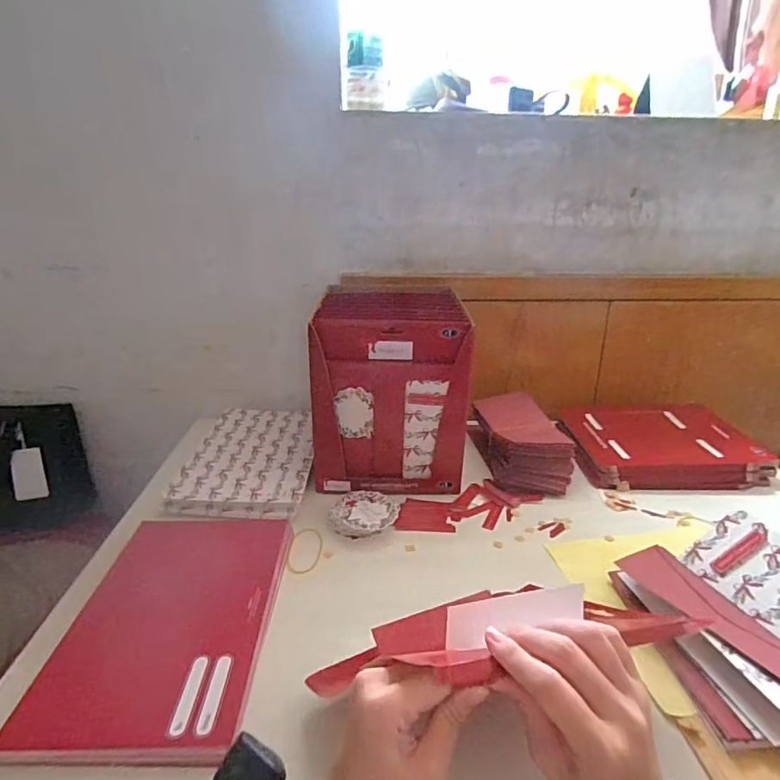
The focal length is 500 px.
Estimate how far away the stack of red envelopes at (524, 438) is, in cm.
76.2
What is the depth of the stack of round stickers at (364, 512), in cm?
62.2
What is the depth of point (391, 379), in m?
0.631
